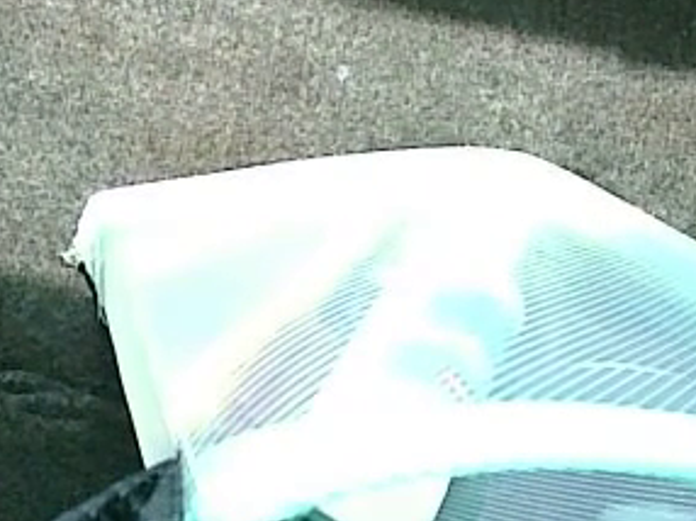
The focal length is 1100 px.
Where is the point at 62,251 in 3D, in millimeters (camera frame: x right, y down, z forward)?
(-58, -2, 222)

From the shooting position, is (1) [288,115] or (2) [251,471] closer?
(2) [251,471]

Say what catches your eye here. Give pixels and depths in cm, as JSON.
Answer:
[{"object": "pouch", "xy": [587, 458], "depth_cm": 12.5}]

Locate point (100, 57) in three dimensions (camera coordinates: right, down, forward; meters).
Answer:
(-0.049, -0.040, 0.220)

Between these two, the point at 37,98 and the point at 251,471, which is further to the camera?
the point at 37,98

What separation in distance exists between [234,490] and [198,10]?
0.127 metres

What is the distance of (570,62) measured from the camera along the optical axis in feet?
0.744

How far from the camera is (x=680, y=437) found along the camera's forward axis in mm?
128

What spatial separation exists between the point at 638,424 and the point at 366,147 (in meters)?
0.110

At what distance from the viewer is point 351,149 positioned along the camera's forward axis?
224 millimetres

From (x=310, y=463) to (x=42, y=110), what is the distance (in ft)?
0.412

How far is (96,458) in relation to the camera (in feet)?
0.737

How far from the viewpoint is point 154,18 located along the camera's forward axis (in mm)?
221

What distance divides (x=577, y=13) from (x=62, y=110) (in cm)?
10.4

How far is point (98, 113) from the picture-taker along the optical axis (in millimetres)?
221

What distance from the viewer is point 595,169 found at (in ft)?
0.749

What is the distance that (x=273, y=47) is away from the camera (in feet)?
0.730
